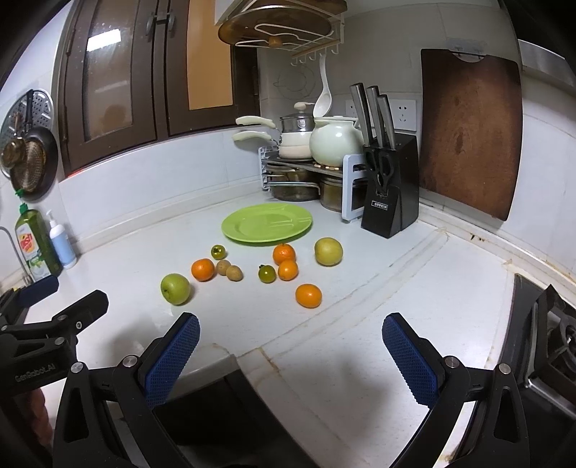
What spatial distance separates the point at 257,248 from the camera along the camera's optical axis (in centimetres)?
45.5

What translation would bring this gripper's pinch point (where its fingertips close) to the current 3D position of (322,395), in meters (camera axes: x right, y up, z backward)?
(0.031, -0.117, -0.063)

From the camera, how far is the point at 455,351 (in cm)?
20.7

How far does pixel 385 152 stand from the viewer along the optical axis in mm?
367

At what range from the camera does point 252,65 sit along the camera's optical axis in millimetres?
633

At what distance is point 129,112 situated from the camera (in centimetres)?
47.6

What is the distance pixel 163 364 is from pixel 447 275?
0.44 metres

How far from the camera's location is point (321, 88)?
0.59 metres

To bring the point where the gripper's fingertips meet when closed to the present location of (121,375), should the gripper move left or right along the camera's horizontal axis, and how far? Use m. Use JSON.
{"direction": "left", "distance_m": 0.062}

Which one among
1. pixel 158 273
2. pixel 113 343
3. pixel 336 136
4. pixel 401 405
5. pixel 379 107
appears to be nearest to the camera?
pixel 401 405

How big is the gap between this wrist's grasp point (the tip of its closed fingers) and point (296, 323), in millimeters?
166

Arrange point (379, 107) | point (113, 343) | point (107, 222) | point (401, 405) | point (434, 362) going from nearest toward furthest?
1. point (434, 362)
2. point (401, 405)
3. point (113, 343)
4. point (379, 107)
5. point (107, 222)

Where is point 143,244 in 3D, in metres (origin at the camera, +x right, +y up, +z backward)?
(-0.400, 0.008, -0.503)

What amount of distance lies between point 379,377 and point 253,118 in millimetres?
715

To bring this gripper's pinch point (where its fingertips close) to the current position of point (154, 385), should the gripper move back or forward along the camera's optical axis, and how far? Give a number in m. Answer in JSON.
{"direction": "back", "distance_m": 0.071}

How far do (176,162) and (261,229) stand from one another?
14.95 inches

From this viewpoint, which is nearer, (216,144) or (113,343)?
(113,343)

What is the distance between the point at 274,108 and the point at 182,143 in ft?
1.16

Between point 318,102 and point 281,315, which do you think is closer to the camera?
point 281,315

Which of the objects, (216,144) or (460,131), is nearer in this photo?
(460,131)

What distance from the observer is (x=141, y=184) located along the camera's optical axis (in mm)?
556

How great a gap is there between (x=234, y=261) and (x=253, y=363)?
8.88 inches

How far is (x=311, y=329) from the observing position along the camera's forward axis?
0.27 meters

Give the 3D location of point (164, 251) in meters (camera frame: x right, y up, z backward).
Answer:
(-0.300, -0.011, -0.463)

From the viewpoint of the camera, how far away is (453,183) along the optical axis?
0.41m

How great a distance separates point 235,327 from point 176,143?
1.955ft

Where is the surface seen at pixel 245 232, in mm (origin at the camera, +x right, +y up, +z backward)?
(-108, 34, -512)
